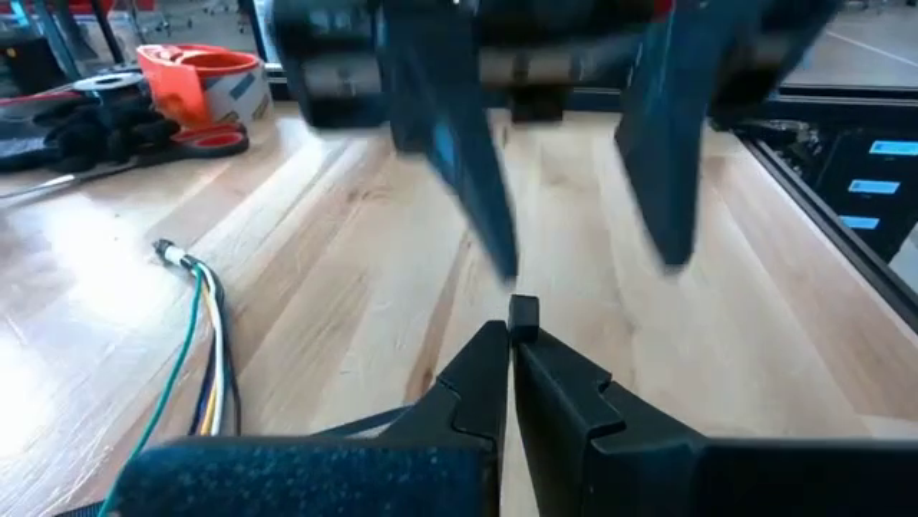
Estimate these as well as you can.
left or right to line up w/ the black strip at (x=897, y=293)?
right
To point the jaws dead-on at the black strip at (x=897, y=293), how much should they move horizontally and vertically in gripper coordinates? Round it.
9 inches to the right and 2 inches down
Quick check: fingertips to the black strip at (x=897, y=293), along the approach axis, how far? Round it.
5 inches
